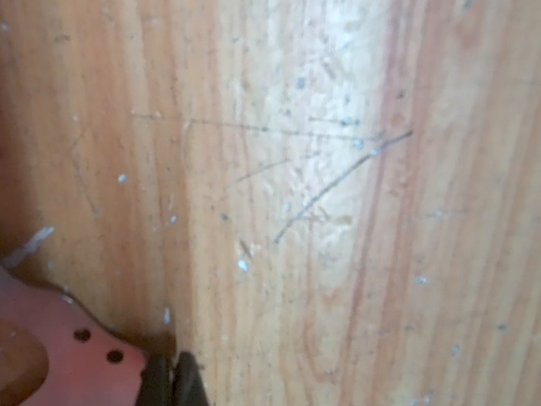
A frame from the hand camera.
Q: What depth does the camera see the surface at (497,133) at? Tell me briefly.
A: Roughly 10.0 centimeters.
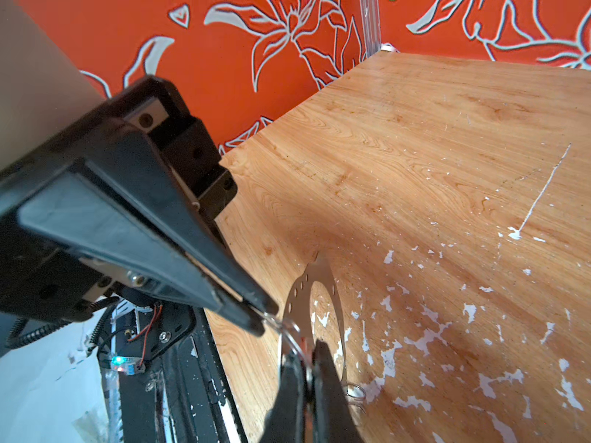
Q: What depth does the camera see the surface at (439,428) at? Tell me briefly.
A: Roughly 19.9 centimeters.
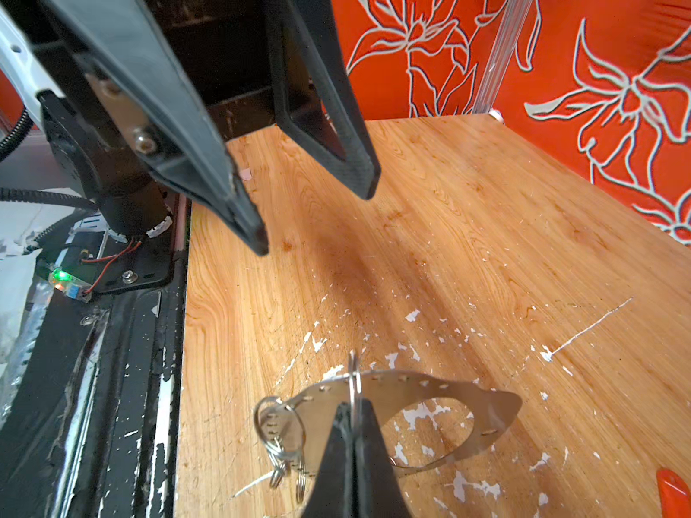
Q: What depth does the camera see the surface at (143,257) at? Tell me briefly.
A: Roughly 34.3 centimeters.
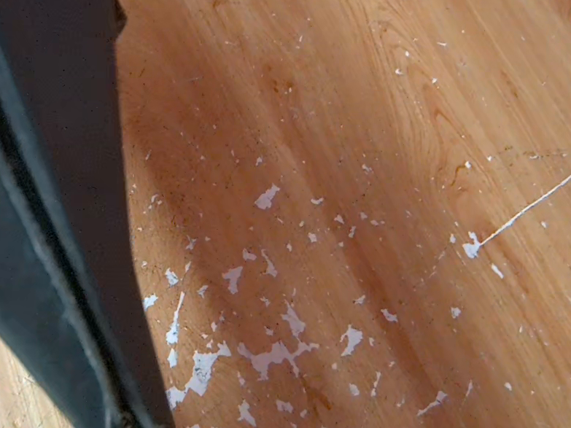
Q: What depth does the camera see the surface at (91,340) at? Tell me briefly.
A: Roughly 6.9 centimeters.
